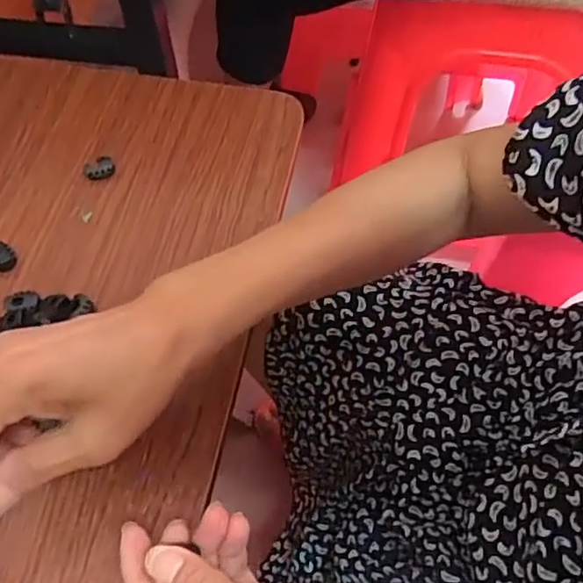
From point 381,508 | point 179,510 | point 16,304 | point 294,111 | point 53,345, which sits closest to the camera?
point 53,345

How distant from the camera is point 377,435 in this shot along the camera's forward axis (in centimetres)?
54.0

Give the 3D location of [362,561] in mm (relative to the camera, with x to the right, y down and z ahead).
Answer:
(60, 228, 524)

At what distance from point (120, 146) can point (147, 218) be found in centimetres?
7.2

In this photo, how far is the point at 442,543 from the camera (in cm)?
47.2

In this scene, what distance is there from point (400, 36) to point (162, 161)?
1.163 feet

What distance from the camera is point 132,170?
18.58 inches

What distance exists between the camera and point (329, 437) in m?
0.559

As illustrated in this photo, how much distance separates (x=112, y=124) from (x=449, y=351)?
32.8cm

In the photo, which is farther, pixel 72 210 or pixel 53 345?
pixel 72 210

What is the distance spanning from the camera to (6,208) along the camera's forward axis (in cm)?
45.0

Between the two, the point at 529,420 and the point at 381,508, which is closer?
the point at 529,420

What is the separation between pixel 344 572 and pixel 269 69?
2.350 ft

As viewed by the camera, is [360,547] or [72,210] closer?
[72,210]

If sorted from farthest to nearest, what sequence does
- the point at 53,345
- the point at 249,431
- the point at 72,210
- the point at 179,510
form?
the point at 249,431 → the point at 72,210 → the point at 179,510 → the point at 53,345

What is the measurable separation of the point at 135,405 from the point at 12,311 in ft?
0.511

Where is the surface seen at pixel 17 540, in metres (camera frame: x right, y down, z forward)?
(-0.148, 0.134, 0.335)

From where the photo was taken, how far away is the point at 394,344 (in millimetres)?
519

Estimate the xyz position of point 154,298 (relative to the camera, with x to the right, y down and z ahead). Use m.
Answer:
(-0.069, 0.003, 0.316)

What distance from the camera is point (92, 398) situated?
0.906 feet

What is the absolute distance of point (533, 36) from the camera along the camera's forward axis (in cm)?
68.9

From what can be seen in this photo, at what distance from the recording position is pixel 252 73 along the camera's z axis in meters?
0.954

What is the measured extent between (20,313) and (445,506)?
0.353 metres
